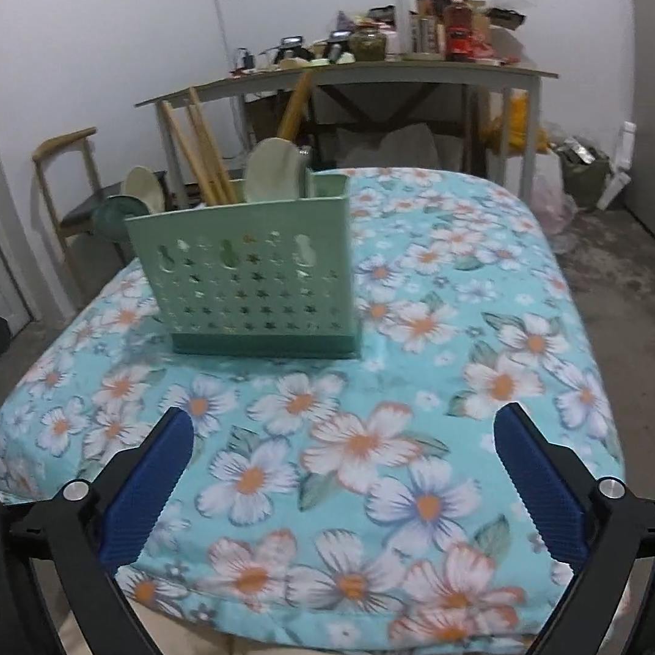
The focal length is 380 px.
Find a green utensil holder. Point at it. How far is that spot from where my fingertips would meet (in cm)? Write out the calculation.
Where the fingertips would meet: at (349, 411), depth ~ 12.9 cm
Green utensil holder: at (245, 280), depth ~ 28.2 cm
Forward = object depth - fingertip depth = 28.2 - 12.9 = 15.3 cm
Right of the fingertips ~ -7.9 cm
Down from the fingertips ~ -5.8 cm
Total distance = sqrt(forward**2 + right**2 + down**2) = sqrt(15.3**2 + (-7.9)**2 + (-5.8)**2) = 18.2 cm
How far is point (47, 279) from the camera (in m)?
1.144
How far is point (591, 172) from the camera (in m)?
1.525
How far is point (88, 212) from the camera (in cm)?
105.7
